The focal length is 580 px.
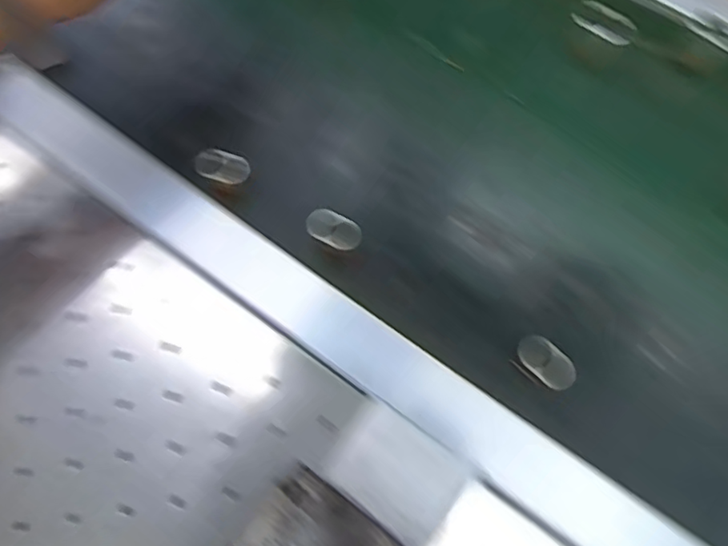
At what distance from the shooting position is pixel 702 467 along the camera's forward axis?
1.342ft

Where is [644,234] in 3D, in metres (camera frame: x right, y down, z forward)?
(0.226, -0.031, 0.468)

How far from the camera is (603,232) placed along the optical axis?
48.0 centimetres

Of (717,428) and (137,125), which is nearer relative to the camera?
(717,428)

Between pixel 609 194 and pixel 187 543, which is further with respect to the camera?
pixel 609 194

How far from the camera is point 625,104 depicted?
452 mm

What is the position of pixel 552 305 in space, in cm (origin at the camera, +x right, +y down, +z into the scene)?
(15.9, 2.7, 49.2)

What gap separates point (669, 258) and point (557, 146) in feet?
0.409

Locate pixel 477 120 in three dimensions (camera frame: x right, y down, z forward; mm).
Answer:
(91, -123, 467)

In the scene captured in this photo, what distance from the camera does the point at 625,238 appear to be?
474 millimetres

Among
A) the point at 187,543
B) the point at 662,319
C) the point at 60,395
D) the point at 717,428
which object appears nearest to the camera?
the point at 187,543

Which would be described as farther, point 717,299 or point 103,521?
point 717,299

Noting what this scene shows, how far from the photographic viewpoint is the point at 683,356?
442 mm

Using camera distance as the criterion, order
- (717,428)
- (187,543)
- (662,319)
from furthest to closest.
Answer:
(662,319) → (717,428) → (187,543)

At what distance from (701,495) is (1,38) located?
511 millimetres

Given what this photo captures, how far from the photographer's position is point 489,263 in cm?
49.9

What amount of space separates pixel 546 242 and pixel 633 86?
136mm

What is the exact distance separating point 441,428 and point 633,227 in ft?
0.748

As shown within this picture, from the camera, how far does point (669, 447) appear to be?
0.428m

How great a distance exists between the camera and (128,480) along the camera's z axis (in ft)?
1.043

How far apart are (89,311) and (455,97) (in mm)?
306

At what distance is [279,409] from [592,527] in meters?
0.263

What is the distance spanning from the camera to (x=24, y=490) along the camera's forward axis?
32.1 centimetres
